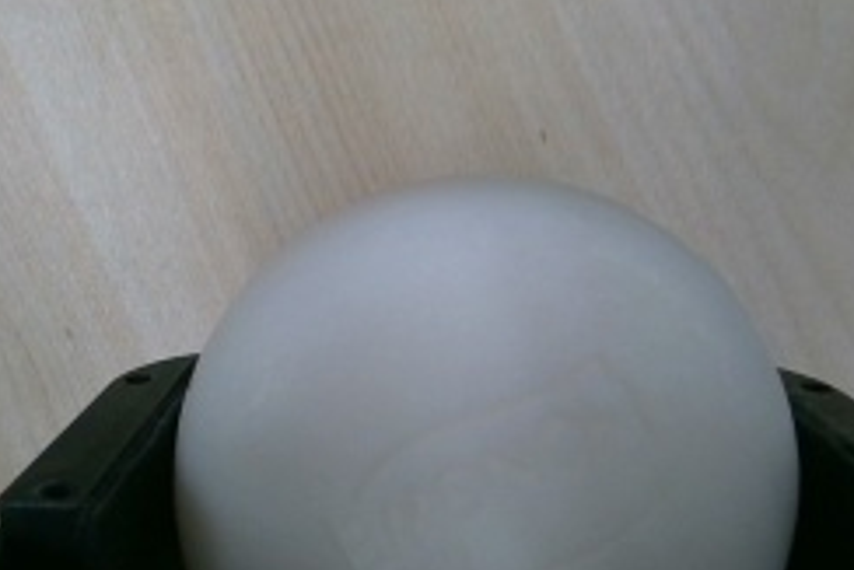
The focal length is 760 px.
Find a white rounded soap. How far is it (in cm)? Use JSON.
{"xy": [488, 442], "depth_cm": 6.8}
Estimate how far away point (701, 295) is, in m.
0.073
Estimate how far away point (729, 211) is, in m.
0.137
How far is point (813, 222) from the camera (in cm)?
13.7
